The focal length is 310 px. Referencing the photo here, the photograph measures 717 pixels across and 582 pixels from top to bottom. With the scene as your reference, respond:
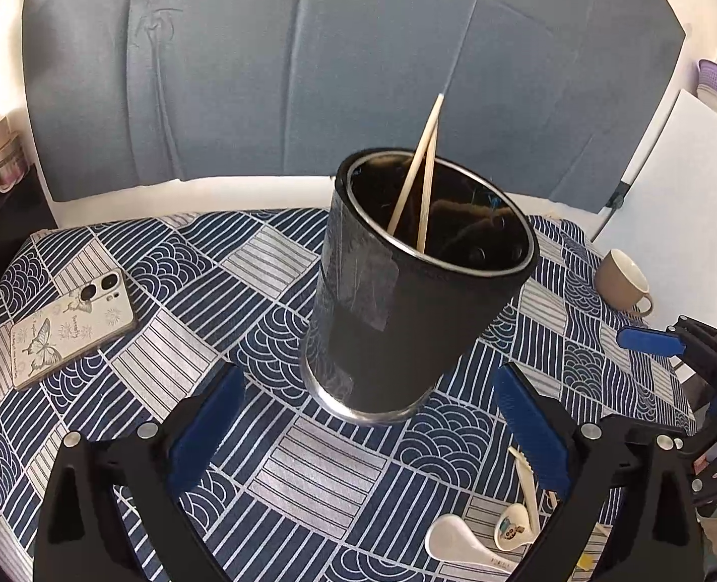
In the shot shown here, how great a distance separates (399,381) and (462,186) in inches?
4.87

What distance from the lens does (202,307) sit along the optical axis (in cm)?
24.9

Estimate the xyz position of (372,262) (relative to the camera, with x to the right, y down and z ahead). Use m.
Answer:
(0.005, -0.011, 0.119)

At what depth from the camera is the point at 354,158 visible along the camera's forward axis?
14.5 cm

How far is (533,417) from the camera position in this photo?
0.079 meters

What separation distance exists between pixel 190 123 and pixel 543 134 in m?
0.539

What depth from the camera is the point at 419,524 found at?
17.4 cm

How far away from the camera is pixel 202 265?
11.07 inches

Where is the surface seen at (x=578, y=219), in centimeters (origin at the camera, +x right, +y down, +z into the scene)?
(55.1, -17.5, 62.1)

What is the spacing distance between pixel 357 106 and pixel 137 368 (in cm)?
36.7

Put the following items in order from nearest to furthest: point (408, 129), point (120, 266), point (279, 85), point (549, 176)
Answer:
point (120, 266) < point (279, 85) < point (408, 129) < point (549, 176)

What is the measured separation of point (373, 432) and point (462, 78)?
0.418 meters

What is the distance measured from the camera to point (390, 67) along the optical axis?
29.7 centimetres

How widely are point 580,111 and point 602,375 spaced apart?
0.445m

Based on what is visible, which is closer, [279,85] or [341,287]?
[341,287]

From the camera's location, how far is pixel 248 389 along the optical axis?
215 millimetres

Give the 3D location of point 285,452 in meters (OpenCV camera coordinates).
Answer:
(-0.052, 0.114, 0.192)

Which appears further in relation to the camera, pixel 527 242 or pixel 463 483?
pixel 463 483

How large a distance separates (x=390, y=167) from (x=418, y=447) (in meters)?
0.200

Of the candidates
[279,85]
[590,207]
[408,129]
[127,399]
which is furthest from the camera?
[590,207]

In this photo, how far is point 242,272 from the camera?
0.287m

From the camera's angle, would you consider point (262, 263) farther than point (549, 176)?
No

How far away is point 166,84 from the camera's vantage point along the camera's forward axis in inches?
9.52
